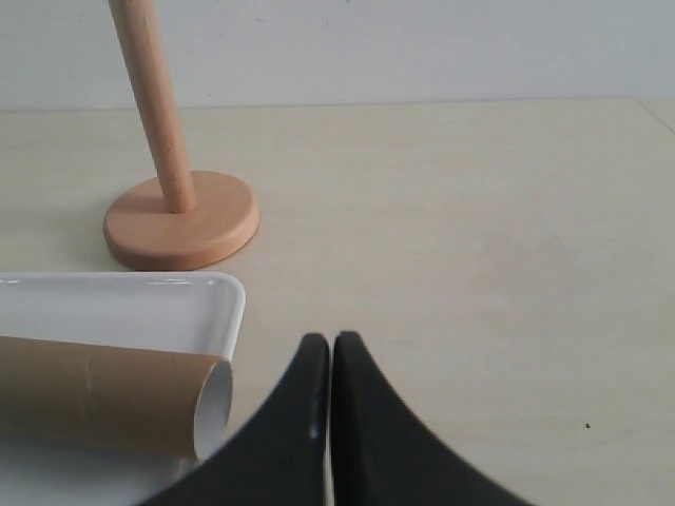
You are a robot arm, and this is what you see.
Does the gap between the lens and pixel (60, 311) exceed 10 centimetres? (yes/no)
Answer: Yes
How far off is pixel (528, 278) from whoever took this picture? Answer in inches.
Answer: 14.9 inches
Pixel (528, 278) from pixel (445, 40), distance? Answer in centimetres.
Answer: 34.7 centimetres
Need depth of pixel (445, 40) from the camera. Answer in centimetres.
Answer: 61.1 centimetres
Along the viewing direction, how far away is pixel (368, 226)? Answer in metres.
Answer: 0.443 metres
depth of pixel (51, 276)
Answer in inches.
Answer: 15.5 inches
